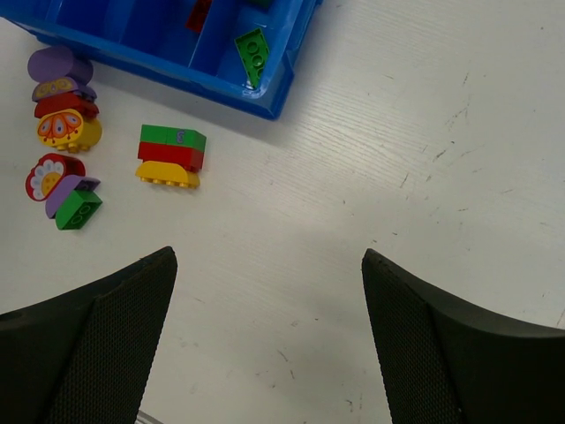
(1) Suppose the image is cut down the middle and the two halves trade places. Would the red block at 189,158 then sit in the right-hand half?
(A) no
(B) yes
Solution: (B) yes
(2) If the right side of the image is trimmed away right up to the gripper, is the green block at 79,207 removed?
(A) yes
(B) no
Solution: (B) no
(3) If this photo were flipped left-to-right, on which side would the green block at 79,207 appear, left or right?
(A) right
(B) left
Solution: (A) right
